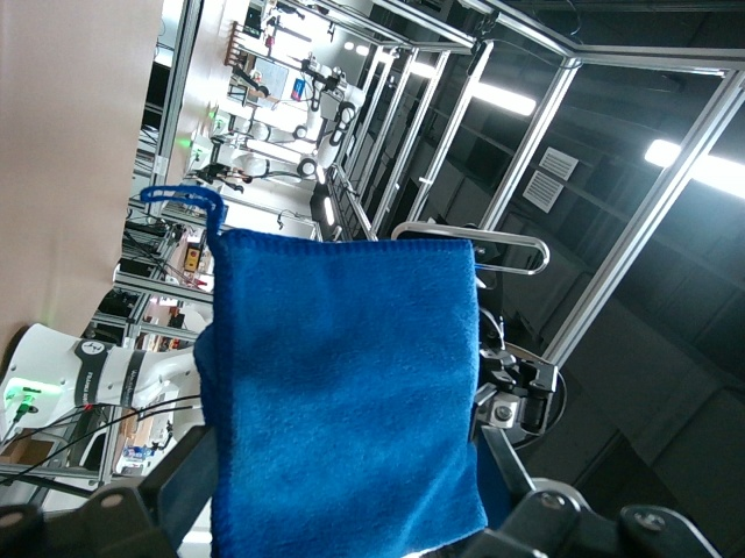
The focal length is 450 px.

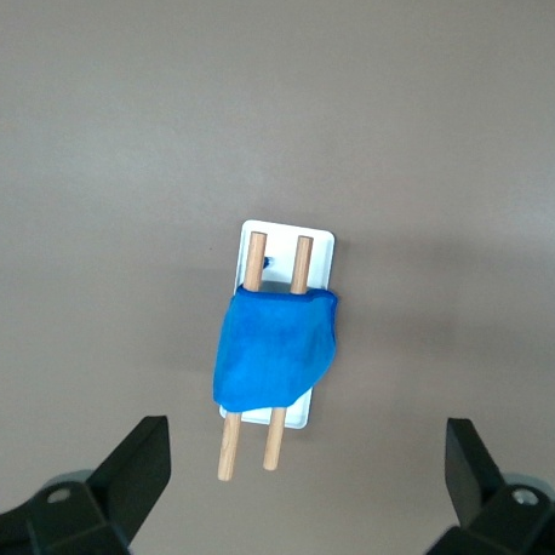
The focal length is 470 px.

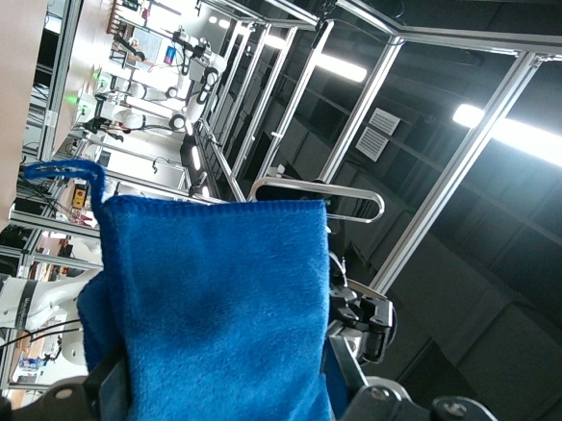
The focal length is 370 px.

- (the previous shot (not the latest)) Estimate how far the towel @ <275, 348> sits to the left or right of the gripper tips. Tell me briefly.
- About 1.9 inches left, I think.
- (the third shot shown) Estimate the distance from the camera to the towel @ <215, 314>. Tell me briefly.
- About 5.8 inches from the camera.
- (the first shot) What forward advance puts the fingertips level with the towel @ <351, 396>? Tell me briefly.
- Roughly 0.3 inches.
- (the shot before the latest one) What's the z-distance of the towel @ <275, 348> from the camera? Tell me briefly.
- Maybe 17.2 inches.
